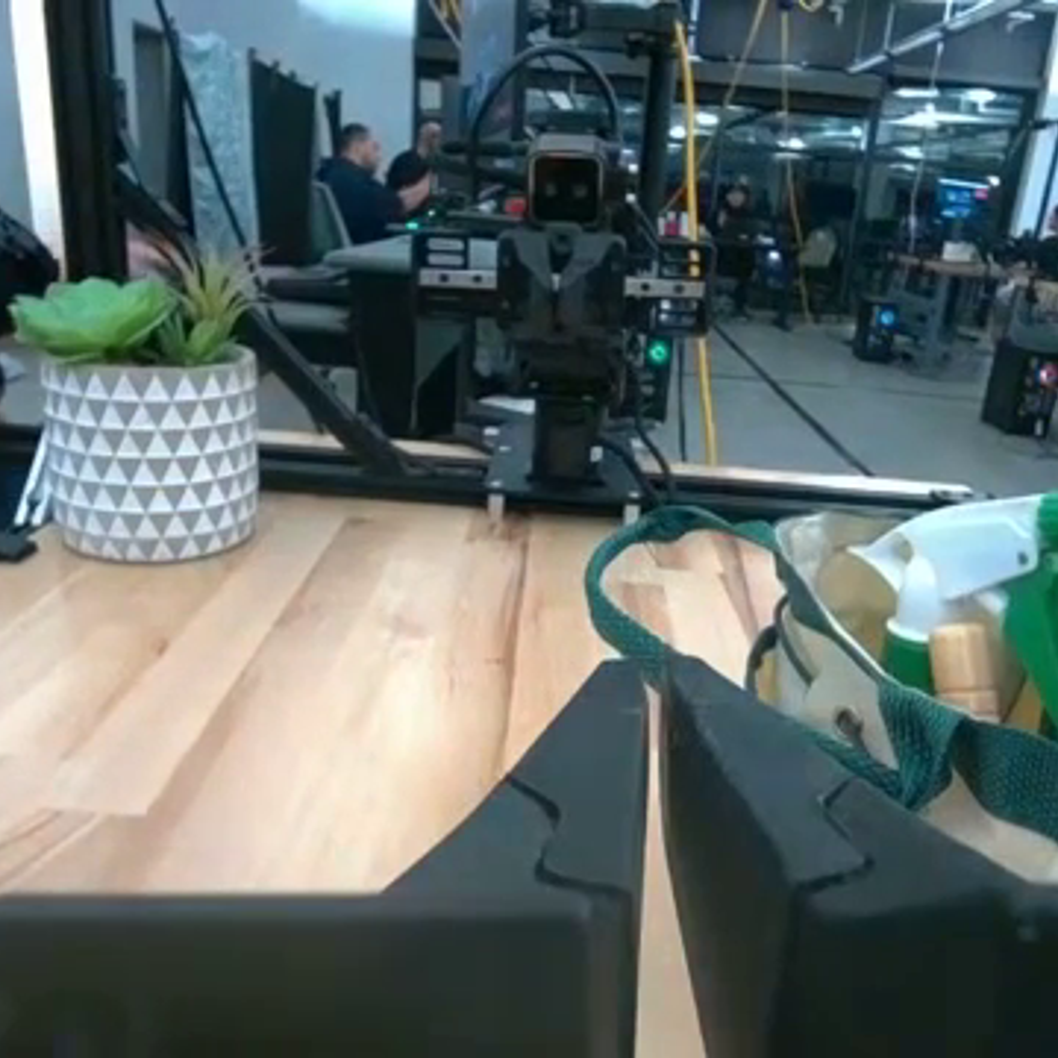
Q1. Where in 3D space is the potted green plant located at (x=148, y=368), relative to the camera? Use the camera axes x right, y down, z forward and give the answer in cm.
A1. [-24.6, -9.8, 56.5]

